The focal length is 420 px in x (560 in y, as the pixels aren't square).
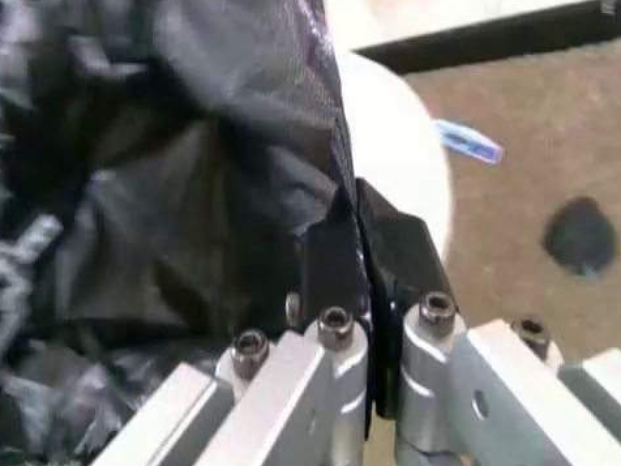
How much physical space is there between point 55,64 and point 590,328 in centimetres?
47.8

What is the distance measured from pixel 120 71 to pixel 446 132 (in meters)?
0.445

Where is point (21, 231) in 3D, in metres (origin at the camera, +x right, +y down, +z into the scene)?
(-0.192, -0.001, 0.276)

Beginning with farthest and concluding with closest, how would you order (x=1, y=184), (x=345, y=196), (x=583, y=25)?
(x=583, y=25) > (x=1, y=184) > (x=345, y=196)

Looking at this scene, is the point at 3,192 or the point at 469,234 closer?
the point at 3,192

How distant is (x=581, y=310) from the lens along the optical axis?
0.427 meters

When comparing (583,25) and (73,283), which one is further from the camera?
(583,25)

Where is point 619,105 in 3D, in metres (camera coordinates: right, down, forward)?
(0.340, -0.106, 0.458)

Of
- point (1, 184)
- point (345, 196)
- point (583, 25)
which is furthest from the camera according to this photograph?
point (583, 25)

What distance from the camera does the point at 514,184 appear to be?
491 millimetres

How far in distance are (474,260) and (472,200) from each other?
0.057 metres

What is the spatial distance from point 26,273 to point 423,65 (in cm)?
50.4

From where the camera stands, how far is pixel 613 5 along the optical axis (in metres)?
0.447

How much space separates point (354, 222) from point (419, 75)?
0.523 metres

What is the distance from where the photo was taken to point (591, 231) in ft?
1.444

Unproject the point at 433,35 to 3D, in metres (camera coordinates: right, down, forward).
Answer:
(0.161, -0.196, 0.547)

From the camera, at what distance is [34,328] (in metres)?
0.275

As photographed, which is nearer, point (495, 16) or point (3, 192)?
point (3, 192)

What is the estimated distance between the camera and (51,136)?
0.255 m

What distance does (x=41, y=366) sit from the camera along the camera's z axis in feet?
0.864

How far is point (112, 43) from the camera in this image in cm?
19.0

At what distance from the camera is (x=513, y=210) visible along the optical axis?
1.586 feet

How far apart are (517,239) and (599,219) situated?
0.080 m
